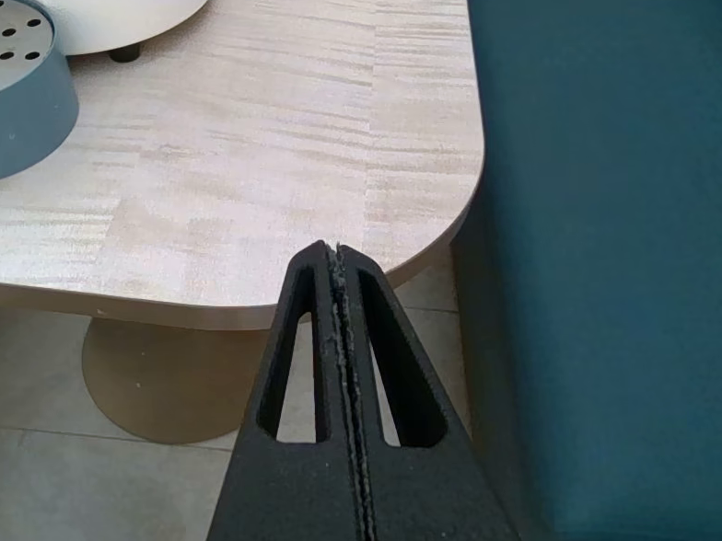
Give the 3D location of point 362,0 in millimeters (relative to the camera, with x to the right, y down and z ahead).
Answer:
(-1, -208, 465)

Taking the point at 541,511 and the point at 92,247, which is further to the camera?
the point at 541,511

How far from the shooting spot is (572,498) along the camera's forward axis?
0.592m

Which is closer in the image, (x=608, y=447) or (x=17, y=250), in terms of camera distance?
(x=17, y=250)

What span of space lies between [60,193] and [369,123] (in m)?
0.187

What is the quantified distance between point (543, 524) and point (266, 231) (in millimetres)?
465

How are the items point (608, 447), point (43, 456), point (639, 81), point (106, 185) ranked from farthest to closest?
point (639, 81) → point (43, 456) → point (608, 447) → point (106, 185)

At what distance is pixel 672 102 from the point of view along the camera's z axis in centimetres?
96.3

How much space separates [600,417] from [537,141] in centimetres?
41.9

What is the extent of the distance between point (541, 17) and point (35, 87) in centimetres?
99.7

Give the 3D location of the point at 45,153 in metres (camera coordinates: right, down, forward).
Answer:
(-0.181, -0.068, 0.320)

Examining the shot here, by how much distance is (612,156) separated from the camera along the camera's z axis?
87.1 cm

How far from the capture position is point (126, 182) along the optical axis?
0.316 m

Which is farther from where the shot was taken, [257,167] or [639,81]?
[639,81]

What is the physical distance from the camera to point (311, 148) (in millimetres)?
350

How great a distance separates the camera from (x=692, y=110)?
3.126 feet

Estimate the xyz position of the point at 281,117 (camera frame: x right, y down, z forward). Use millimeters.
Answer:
(-50, -95, 365)

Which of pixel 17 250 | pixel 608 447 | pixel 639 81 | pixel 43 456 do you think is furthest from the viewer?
pixel 639 81

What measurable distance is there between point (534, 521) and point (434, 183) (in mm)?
436

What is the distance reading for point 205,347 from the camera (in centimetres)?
105.4

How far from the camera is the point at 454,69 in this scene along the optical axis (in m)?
0.418

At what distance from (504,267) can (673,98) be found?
0.436 meters

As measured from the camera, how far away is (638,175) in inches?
33.45
